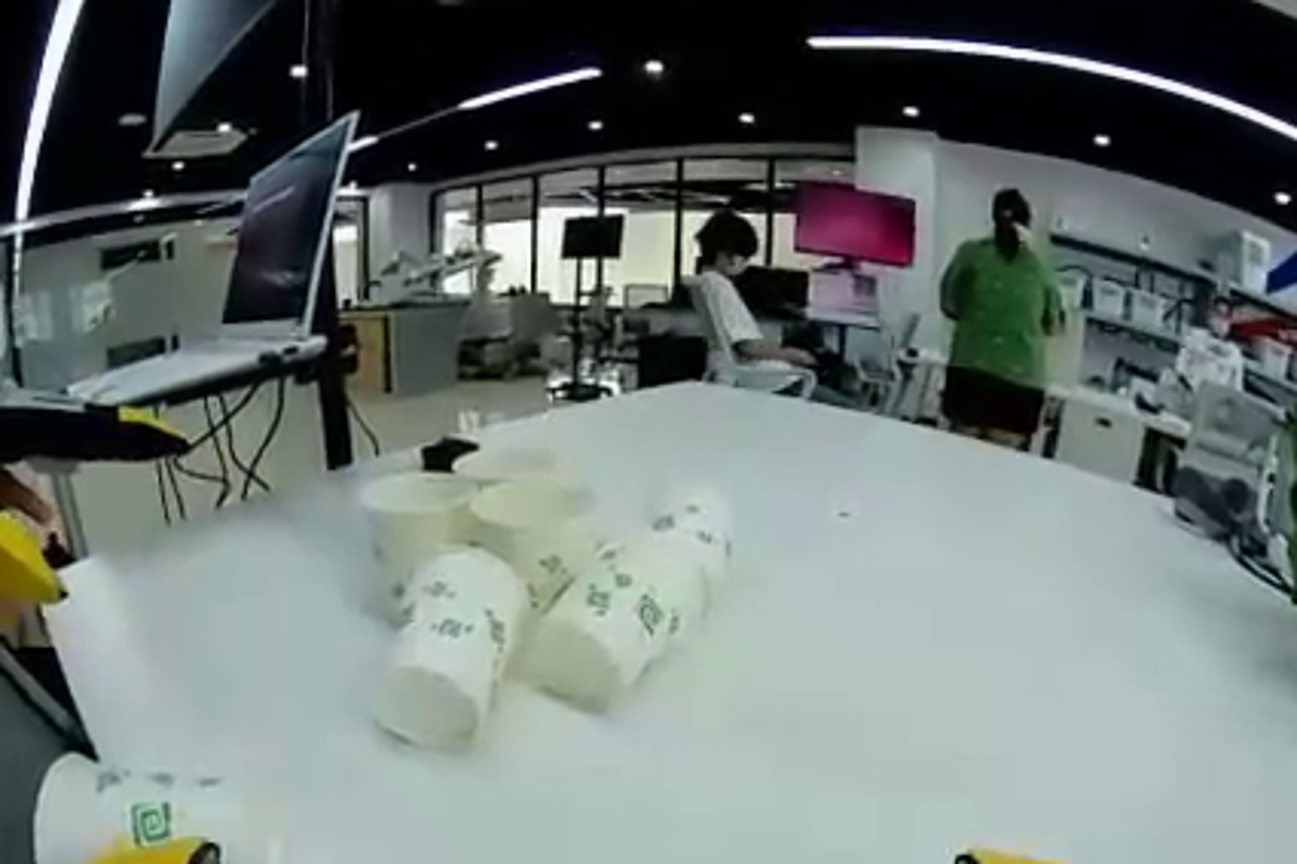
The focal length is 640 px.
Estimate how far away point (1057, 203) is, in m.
2.97
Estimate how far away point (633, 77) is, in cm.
334.1
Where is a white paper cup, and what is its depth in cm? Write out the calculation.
Position in the image: (630, 602)
Edge pixels: (576, 580), (654, 657)
Apparent span = sqrt((654 - 576)^2 + (657 - 580)^2) = 110 px
Actual span ≈ 5.3 cm
Distance from the camera = focal length * actual span / apparent span = 640 * 5.3 / 110 = 30.8 cm
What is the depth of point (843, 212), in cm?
322.5
